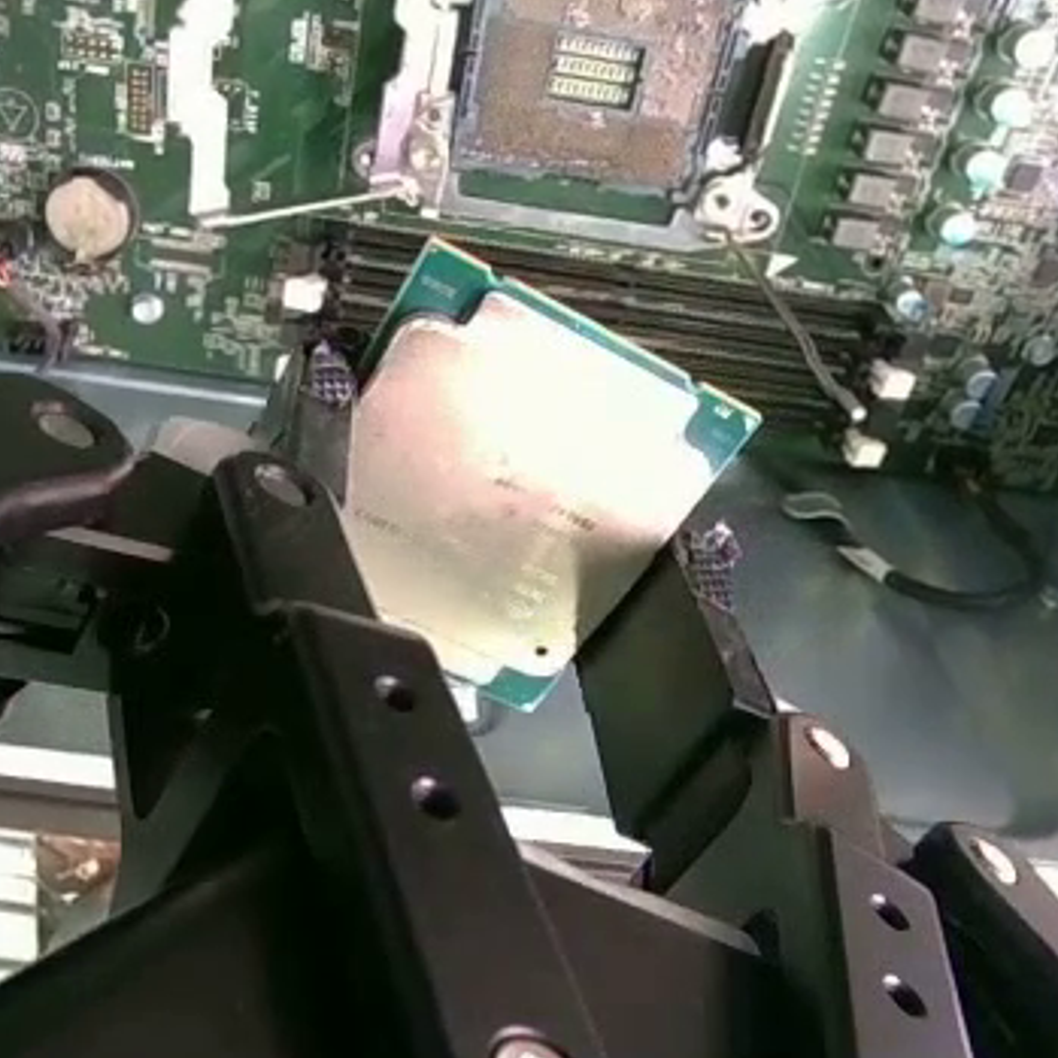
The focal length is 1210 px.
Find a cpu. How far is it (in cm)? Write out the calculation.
Location: (541, 483)
Opposite edges: (353, 404), (644, 567)
Apparent size = √((644 - 353)² + (567 - 404)²) = 334 px
Real size ≈ 4.2 cm
Distance = focal length · real size / apparent size = 1210 · 4.2 / 334 = 15.2 cm
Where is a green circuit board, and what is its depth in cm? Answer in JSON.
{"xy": [125, 128], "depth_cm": 28.1}
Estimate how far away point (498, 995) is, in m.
0.07
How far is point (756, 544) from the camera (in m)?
0.30
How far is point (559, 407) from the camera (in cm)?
14.3
